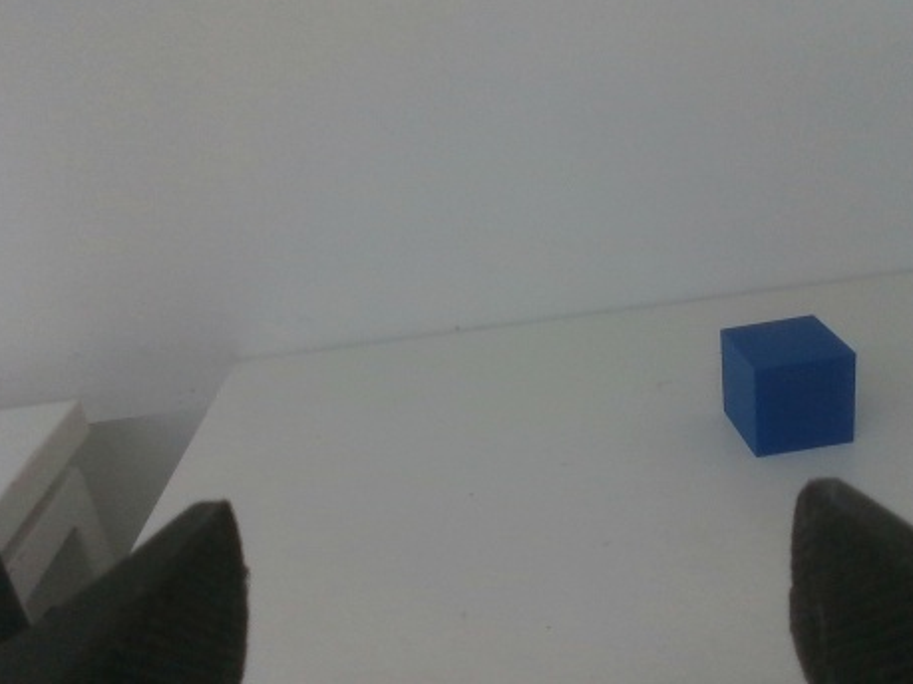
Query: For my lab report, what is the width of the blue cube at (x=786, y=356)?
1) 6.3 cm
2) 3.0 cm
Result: 1)
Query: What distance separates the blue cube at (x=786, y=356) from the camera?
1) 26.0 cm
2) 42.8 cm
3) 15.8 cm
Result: 2)
